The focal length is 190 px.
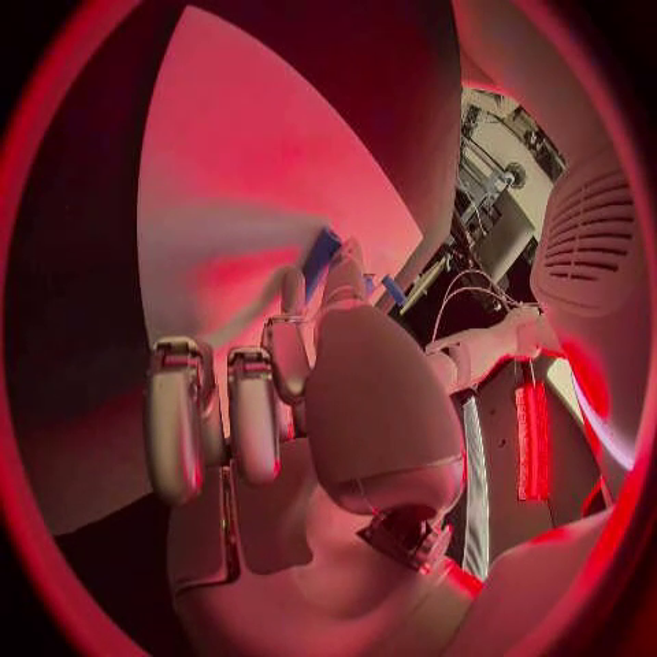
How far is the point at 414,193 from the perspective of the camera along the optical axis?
0.164 meters

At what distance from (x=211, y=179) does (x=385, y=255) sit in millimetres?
212

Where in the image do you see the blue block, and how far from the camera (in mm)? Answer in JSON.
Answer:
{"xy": [322, 256], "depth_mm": 124}

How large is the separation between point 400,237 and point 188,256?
23.4 centimetres

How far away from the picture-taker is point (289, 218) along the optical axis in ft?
0.296

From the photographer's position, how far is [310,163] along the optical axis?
7.5cm

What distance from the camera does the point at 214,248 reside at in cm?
7.1

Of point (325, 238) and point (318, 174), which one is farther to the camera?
point (325, 238)

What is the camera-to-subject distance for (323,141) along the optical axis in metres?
0.070

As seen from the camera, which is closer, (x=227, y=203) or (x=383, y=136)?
(x=227, y=203)

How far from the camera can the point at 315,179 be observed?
0.083 m

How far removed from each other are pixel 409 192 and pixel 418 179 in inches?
0.57

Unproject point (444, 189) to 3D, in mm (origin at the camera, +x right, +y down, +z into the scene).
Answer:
(186, -172, 219)

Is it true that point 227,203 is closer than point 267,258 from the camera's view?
Yes

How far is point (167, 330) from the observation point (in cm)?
7.7

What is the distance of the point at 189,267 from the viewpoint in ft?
0.221

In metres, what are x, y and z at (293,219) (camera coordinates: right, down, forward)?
(-0.016, -0.047, 0.093)

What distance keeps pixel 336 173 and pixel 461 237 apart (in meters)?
0.774
